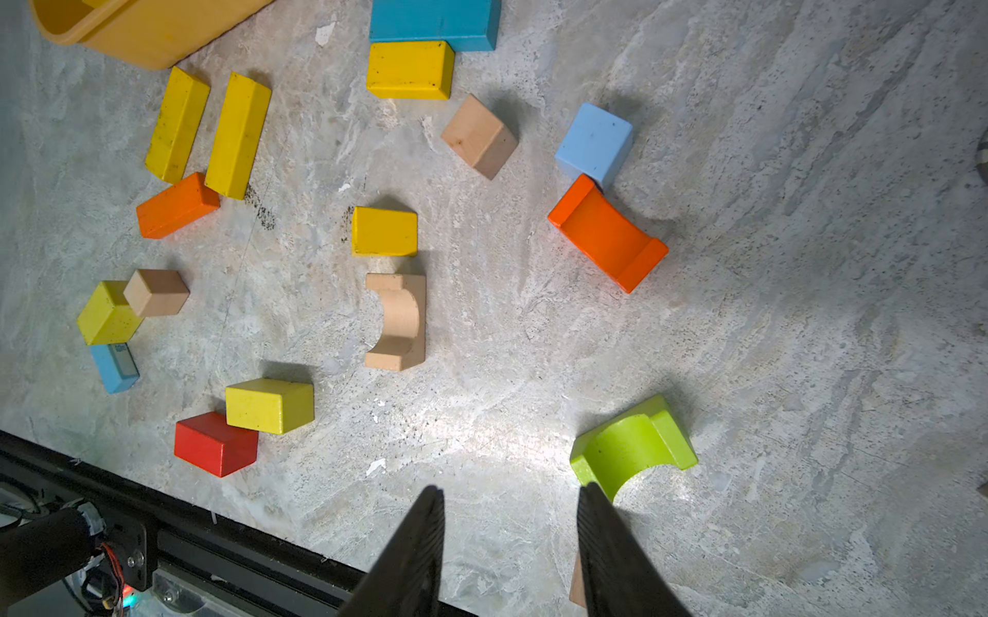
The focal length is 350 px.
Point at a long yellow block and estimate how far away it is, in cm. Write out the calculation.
Location: (248, 97)
Opposite edges: (216, 131), (258, 142)
Size in pixels = √((258 − 216)² + (142 − 131)²) = 43 px
True size ≈ 3.4 cm
Distance = focal length × true size ÷ size in pixels = 350 × 3.4 ÷ 43 = 27.7 cm
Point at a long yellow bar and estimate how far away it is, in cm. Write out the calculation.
Location: (187, 93)
Opposite edges: (161, 178), (191, 77)
Size in pixels = √((191 − 161)² + (178 − 77)²) = 105 px
True size ≈ 8.6 cm
Distance = focal length × true size ÷ size in pixels = 350 × 8.6 ÷ 105 = 28.7 cm
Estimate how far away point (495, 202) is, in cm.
23.2
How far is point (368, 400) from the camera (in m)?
0.267
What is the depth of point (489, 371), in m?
0.237
